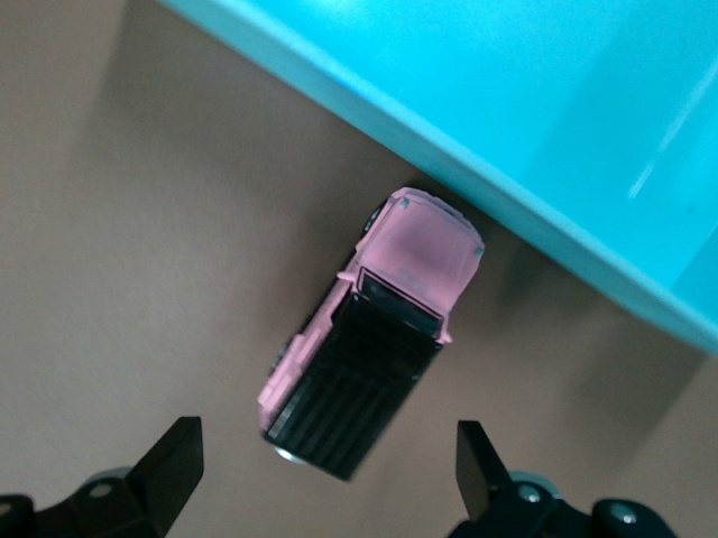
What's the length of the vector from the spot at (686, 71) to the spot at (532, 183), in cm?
8.9 centimetres.
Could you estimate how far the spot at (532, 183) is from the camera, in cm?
21.2 centimetres.
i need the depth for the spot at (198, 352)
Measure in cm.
22.2 centimetres.
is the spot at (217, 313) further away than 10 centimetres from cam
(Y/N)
Y.
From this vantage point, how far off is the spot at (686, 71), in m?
0.206 metres.
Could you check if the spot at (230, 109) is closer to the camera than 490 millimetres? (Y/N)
Y.
